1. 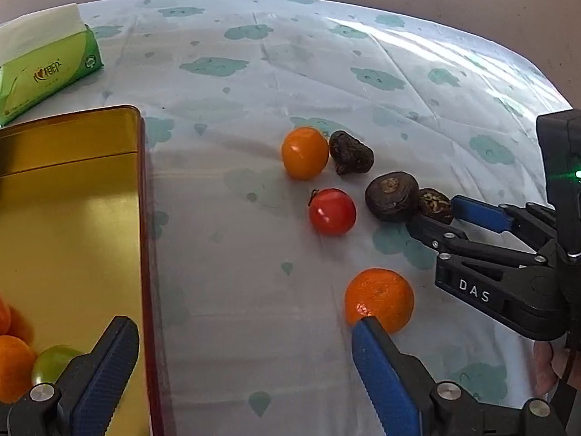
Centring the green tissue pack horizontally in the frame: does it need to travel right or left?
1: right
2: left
1
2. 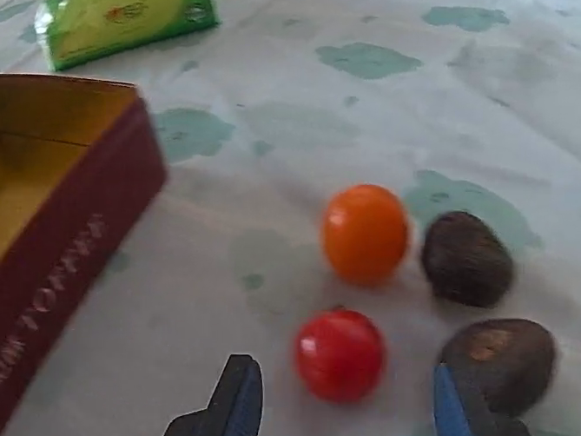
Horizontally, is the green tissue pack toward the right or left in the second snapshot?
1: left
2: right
1
